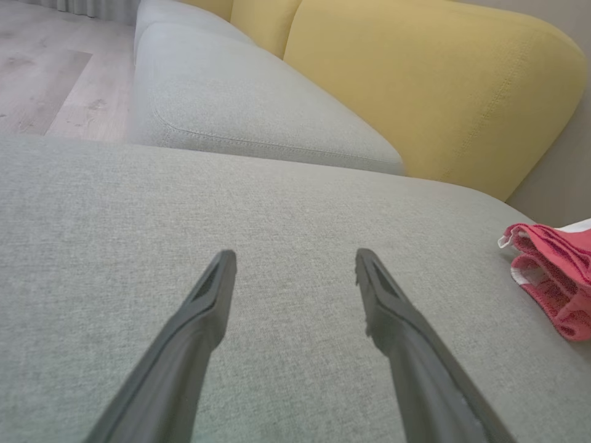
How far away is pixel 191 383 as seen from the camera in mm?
65

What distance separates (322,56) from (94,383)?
1244 millimetres

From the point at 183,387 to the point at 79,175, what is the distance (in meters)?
0.222

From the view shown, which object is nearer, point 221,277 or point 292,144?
point 221,277

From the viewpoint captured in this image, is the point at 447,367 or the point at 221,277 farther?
the point at 221,277

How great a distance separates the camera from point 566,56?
22.74 inches

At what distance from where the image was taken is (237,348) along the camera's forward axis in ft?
0.469

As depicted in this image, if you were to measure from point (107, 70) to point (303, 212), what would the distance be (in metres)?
1.872

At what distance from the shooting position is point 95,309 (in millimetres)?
137

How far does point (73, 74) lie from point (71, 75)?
27 mm

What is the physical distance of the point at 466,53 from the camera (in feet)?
2.080

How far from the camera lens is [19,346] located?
0.115 m

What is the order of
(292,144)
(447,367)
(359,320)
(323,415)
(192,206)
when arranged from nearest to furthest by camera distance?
1. (447,367)
2. (323,415)
3. (359,320)
4. (192,206)
5. (292,144)

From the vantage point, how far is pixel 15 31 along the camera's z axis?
5.738ft

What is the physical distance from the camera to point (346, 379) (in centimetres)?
14.8

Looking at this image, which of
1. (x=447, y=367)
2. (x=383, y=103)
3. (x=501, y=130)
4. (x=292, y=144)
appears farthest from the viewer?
(x=383, y=103)

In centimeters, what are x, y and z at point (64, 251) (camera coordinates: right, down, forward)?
(-12.4, 1.6, 15.8)

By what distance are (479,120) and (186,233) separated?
2.153 feet

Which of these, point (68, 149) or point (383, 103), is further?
point (383, 103)

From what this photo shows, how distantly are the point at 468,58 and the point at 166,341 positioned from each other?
779 millimetres

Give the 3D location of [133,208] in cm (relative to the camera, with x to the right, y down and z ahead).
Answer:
(-11.0, -0.9, 20.3)

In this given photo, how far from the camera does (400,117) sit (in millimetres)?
780

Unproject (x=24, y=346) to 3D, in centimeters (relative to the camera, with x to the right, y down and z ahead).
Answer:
(-11.1, 5.1, 11.6)
